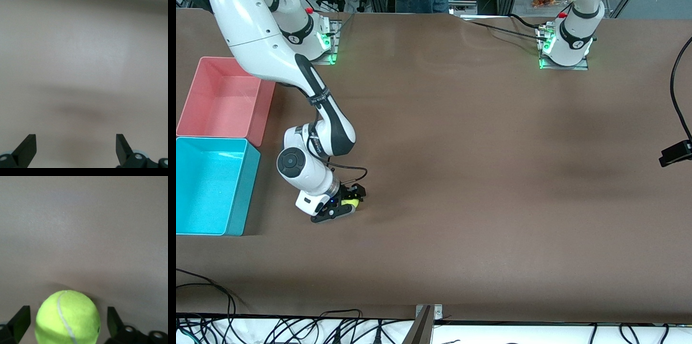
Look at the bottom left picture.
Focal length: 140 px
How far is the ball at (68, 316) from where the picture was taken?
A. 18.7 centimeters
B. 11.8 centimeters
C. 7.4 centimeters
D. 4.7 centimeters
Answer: B.
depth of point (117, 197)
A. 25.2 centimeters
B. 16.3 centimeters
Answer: B.
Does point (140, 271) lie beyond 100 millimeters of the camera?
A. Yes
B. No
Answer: A.
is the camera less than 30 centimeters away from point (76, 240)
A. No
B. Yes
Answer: B.
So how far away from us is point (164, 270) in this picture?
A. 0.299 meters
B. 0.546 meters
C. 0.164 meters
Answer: C.
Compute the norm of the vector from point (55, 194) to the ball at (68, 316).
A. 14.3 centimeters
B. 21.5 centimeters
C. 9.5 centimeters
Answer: A.
